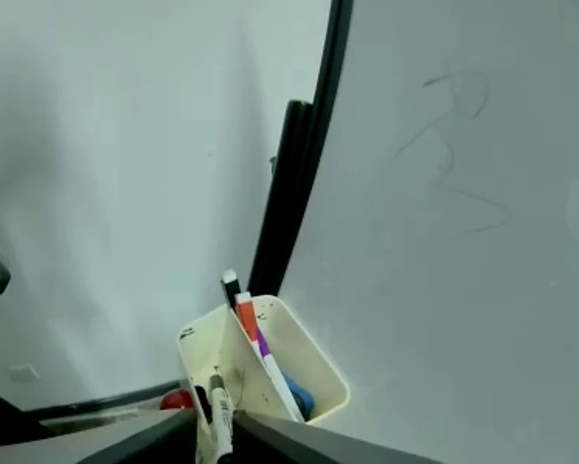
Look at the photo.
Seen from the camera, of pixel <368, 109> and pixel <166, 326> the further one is pixel <166, 326>.
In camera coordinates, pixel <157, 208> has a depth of 53.5 centimeters.
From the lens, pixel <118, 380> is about 63.5 centimeters away.
